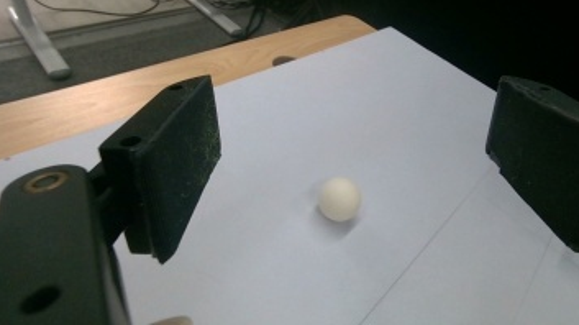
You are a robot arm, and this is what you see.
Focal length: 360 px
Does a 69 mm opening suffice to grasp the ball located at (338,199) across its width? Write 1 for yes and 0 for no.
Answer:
1
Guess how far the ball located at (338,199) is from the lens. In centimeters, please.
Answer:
Approximately 31.8 cm.
